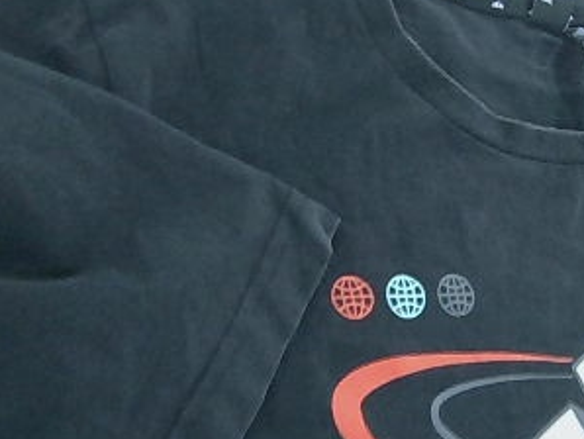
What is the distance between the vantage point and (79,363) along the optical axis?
293 millimetres

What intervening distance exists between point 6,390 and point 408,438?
140 mm

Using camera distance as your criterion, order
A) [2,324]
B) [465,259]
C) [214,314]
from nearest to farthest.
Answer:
[2,324] < [214,314] < [465,259]

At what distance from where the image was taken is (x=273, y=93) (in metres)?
0.368

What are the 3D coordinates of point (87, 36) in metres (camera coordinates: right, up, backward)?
(-0.074, 0.067, -0.348)

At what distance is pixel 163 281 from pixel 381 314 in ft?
0.280

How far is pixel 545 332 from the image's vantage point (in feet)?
1.223

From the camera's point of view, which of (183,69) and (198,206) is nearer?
(198,206)

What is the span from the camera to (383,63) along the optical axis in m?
0.390

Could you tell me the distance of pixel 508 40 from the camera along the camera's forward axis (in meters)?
0.427

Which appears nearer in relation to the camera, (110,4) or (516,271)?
(110,4)

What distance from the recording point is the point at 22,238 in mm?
304

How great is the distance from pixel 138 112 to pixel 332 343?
10.8 centimetres

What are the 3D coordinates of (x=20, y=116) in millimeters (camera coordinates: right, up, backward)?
(-87, 33, -312)

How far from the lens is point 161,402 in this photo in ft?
0.986

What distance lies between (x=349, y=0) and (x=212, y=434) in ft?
0.627

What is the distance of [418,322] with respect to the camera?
0.355 meters

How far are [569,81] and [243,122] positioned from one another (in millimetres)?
171

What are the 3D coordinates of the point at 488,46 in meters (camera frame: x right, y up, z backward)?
(0.092, 0.082, -0.421)

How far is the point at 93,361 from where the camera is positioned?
11.61 inches

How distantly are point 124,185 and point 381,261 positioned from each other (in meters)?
0.102

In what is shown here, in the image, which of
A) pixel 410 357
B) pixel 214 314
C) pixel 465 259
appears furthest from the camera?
pixel 465 259
